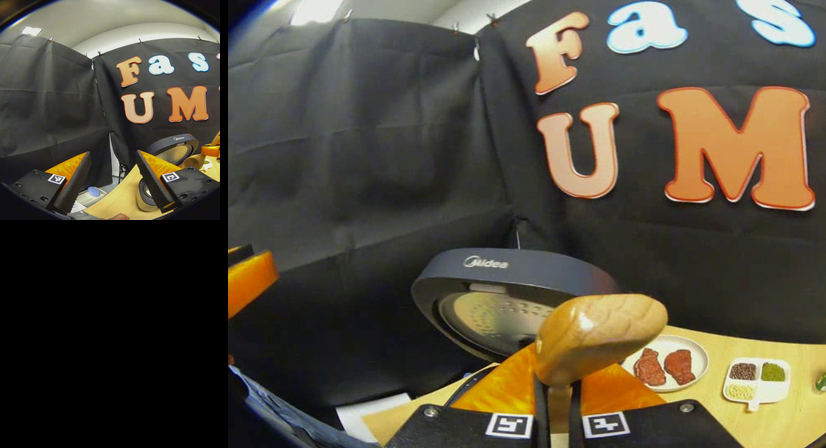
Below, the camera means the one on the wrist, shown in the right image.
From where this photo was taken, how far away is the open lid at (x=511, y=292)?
about 18.4cm
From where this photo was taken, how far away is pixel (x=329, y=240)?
about 68.5cm
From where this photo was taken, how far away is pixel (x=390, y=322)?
about 77.5cm
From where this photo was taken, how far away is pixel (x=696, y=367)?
about 39.9cm
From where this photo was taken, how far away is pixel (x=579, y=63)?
about 62.7cm
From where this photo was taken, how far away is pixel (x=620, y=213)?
about 69.6cm
